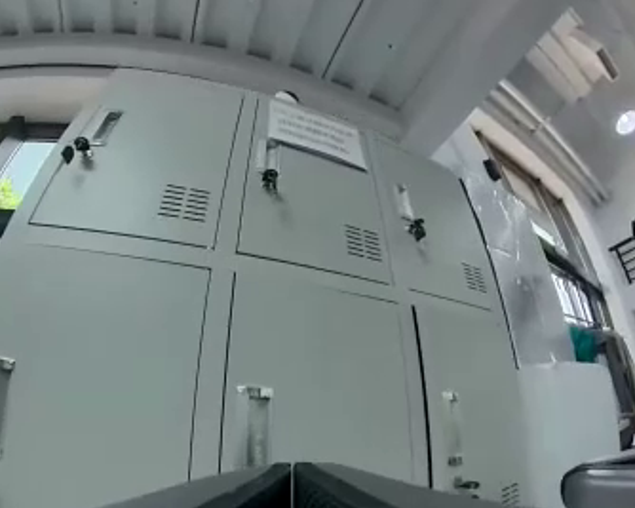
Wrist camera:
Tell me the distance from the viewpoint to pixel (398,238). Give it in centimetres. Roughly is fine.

54

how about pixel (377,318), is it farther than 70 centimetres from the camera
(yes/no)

No

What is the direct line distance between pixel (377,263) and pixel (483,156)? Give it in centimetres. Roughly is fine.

255

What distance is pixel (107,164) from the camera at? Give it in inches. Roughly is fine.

15

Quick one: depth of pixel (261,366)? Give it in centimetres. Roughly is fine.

31

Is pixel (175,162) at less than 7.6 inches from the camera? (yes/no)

No

